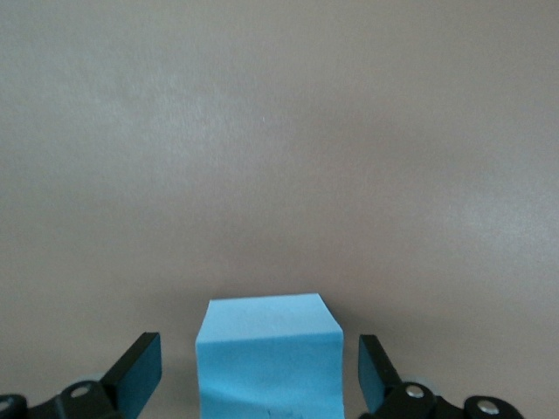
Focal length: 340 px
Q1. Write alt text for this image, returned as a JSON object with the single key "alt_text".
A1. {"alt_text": "Light blue block between two black gripper fingers against a plain greyish-beige surface"}

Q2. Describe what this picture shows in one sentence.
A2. A light blue block sits between two black gripper fingers in front of a plain, softly lit greyish-beige surface.

Q3. In which direction and by how much should the end effector translate sideways to align with the blue block at x=266, y=358? No need to be exact.
A3. Right: 4 mm.

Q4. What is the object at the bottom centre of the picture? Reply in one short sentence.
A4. It is a light blue block.

Q5. How far is the blue block at x=266, y=358 from where the picture was taken? No need to be exact.
A5. 136 mm.

